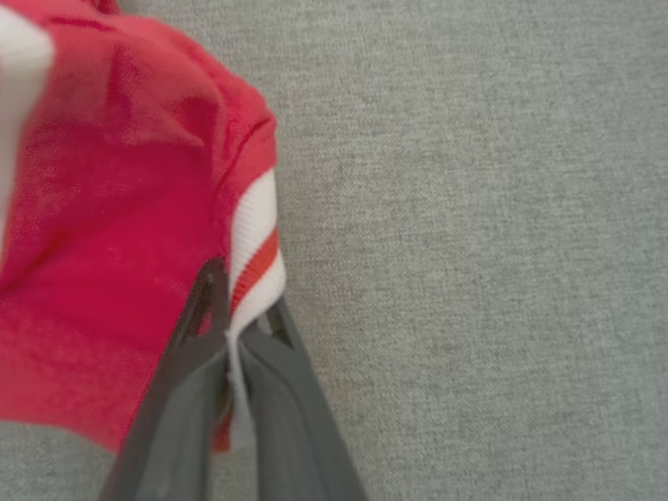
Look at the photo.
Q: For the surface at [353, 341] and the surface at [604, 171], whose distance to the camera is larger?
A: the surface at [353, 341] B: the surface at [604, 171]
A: B
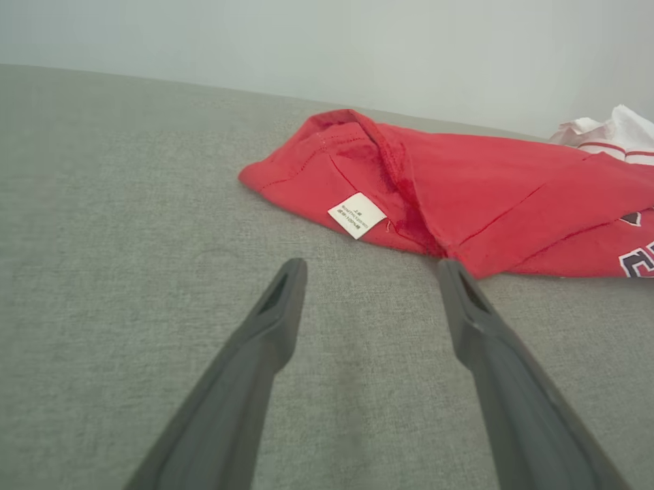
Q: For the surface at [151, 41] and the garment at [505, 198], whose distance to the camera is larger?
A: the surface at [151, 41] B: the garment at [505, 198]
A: A
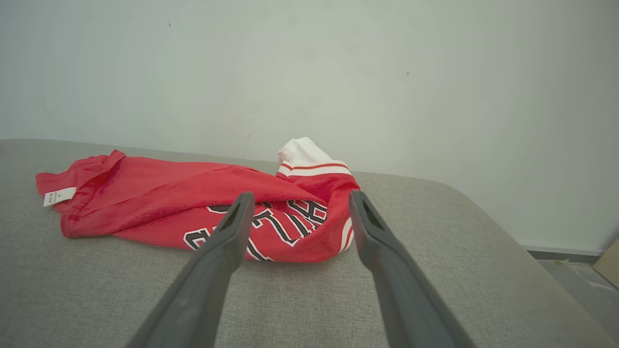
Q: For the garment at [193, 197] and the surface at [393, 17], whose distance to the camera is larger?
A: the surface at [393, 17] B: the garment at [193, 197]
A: A
